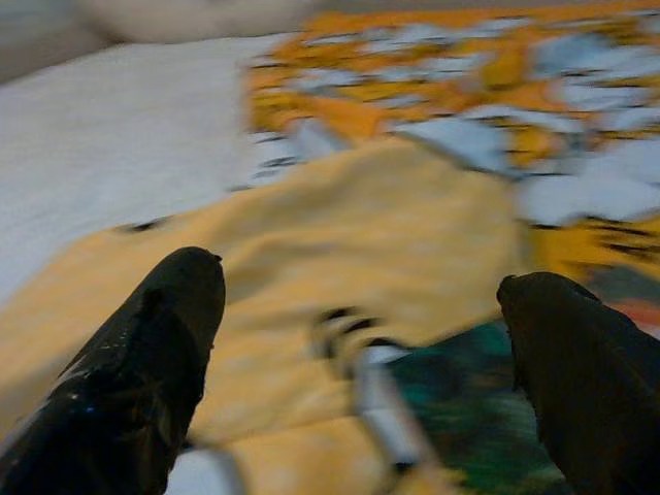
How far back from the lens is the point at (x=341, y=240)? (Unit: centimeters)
It's 28.4 cm away.
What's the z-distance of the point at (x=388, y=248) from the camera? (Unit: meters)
0.280 m, roughly.
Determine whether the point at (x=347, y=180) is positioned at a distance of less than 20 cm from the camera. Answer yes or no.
No.
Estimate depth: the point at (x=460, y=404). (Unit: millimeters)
I'd estimate 212 mm.
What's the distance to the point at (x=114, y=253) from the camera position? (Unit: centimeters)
Estimated at 29.4 cm.
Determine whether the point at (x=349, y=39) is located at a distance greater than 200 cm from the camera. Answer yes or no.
No.
